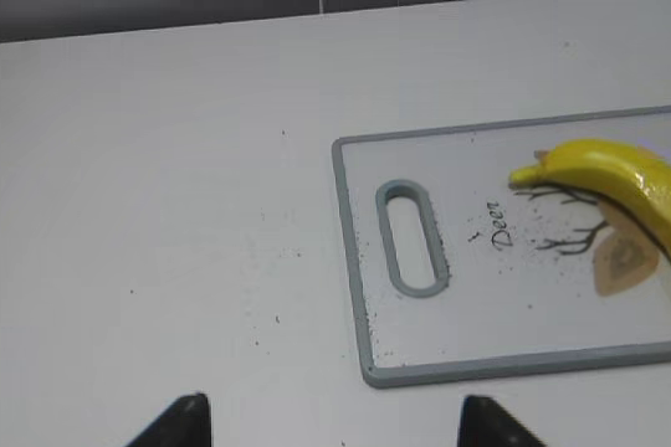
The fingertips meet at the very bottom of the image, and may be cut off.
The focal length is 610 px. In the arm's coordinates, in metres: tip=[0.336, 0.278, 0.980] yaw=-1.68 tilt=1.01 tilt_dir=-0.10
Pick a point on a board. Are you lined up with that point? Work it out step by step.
Board: pixel (357, 248)
Spot straight below the gripper: below the picture
Error right in the picture ≈ 0.019 m
Error up in the picture ≈ 0.237 m
Picture right, in the arm's axes = (cos(yaw), sin(yaw)) = (cos(-1.68), sin(-1.68)) = (-0.109, -0.994)
Picture up, in the arm's axes = (-sin(yaw), cos(yaw)) = (0.994, -0.109)
Move = error right × picture right + error up × picture up = 0.019 × (-0.109, -0.994) + 0.237 × (0.994, -0.109) = (0.234, -0.045) m
New position = tip + move = (0.336, 0.278) + (0.234, -0.045) = (0.570, 0.233) m
Length of the move = √(0.234² + (-0.045)²) = 0.238 m
Lined up (within 0.02 m)? 0.238 ≥ 0.02, so no
